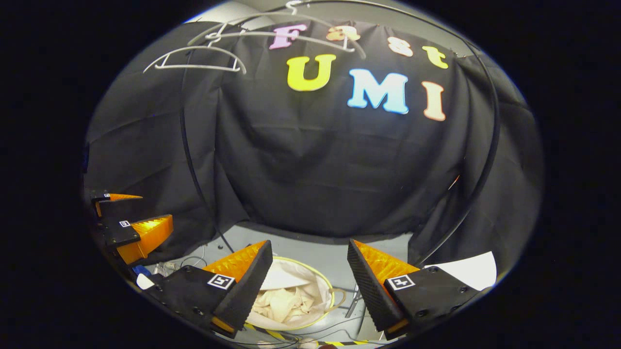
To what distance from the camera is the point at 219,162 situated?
838 millimetres

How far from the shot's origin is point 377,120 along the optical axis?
0.699 metres

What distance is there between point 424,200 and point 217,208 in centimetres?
141.0

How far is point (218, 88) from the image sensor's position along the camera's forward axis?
2.437 ft

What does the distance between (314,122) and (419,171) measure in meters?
0.681

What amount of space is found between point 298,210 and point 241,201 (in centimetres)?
38.7

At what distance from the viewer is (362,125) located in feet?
2.372

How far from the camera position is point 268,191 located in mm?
871

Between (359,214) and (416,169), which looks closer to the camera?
(416,169)

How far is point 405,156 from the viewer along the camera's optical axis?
0.729 m

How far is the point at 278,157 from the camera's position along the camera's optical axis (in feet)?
2.659

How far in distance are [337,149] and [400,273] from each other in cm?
74.0

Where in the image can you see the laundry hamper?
(324, 281)

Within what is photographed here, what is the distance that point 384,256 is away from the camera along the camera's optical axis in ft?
0.328

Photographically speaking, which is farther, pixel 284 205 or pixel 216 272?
pixel 284 205

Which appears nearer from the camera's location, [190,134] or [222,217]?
[190,134]

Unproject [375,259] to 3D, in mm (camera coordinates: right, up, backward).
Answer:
(49, -72, -98)

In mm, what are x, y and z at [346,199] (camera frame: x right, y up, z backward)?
(194, -139, -855)
